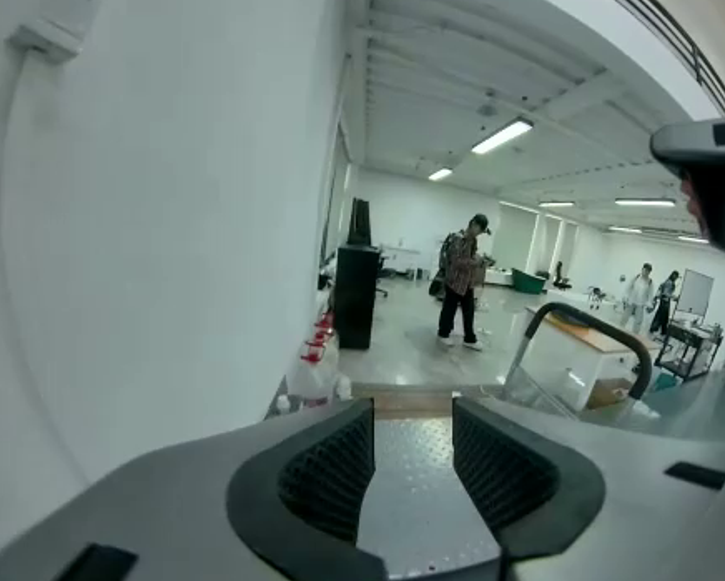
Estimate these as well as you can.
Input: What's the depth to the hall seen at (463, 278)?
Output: 273.7 centimetres
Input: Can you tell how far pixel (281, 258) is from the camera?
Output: 124.5 centimetres
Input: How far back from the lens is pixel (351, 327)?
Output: 258.8 centimetres
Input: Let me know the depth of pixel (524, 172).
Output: 386.6 centimetres
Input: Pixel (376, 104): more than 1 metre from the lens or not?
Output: yep
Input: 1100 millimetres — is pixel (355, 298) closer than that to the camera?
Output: nope
